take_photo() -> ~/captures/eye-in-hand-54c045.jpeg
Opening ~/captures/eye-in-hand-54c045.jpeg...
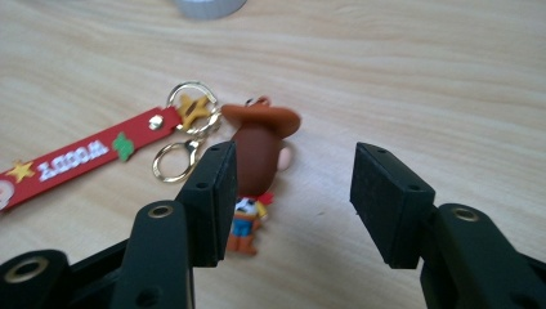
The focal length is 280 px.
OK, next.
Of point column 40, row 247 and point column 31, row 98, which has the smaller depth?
Point column 40, row 247
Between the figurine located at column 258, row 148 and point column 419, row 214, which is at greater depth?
The figurine located at column 258, row 148
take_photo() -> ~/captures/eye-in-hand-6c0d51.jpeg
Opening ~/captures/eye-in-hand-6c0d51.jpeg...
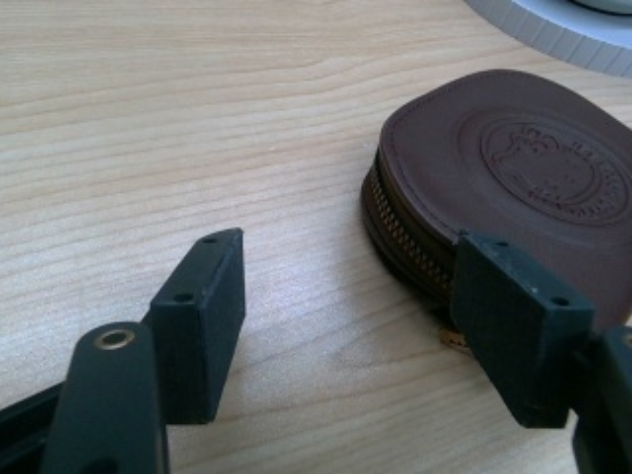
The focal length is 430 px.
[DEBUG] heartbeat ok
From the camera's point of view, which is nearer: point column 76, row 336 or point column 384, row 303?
Point column 76, row 336
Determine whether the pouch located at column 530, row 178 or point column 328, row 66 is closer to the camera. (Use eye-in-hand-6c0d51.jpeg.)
The pouch located at column 530, row 178
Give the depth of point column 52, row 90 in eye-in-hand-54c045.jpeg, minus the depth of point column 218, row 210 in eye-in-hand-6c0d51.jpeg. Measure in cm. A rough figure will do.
4 centimeters
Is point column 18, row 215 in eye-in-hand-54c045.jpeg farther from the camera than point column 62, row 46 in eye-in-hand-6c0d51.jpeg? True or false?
False
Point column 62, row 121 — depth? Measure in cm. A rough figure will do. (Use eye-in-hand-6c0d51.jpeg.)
15 centimeters
